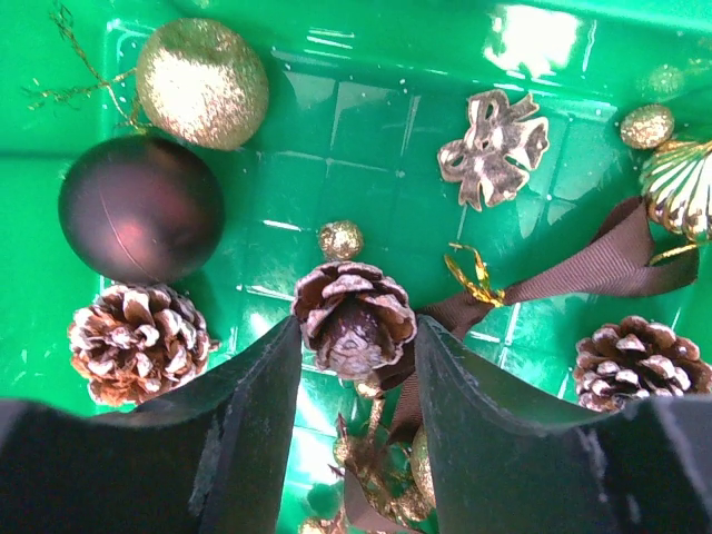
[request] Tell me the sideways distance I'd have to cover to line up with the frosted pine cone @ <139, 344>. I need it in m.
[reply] Approximately 0.068 metres left.
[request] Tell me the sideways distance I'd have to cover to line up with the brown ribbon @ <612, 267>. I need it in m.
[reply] Approximately 0.082 metres right.
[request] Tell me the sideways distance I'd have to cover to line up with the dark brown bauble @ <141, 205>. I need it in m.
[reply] Approximately 0.059 metres left.
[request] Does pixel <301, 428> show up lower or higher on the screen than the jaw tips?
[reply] In the photo, pixel <301, 428> appears lower than the jaw tips.
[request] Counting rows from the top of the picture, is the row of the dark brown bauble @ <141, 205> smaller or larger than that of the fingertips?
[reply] The row number is smaller for the dark brown bauble @ <141, 205>.
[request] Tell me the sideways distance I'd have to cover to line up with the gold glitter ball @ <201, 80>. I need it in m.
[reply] Approximately 0.041 metres left.
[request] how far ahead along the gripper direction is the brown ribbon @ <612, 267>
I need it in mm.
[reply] About 8 millimetres along the axis.
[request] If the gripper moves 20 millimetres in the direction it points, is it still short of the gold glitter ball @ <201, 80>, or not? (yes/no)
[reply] Yes
